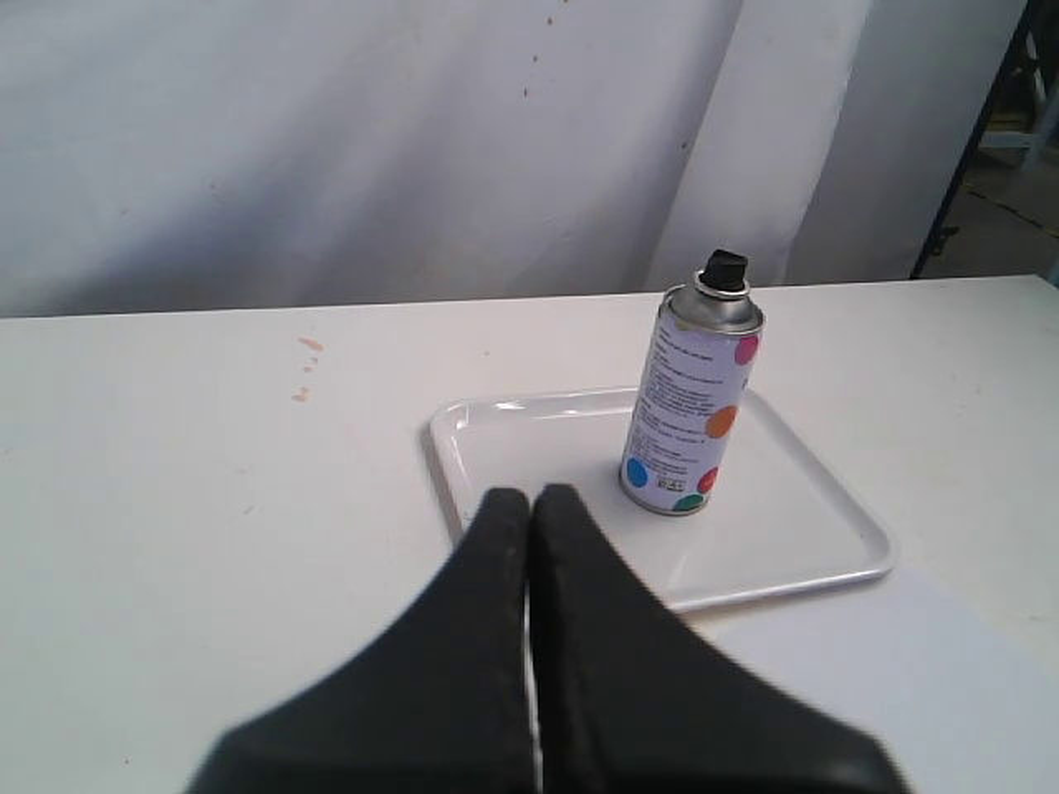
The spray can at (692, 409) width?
6.1 centimetres

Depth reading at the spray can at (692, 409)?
48.7 centimetres

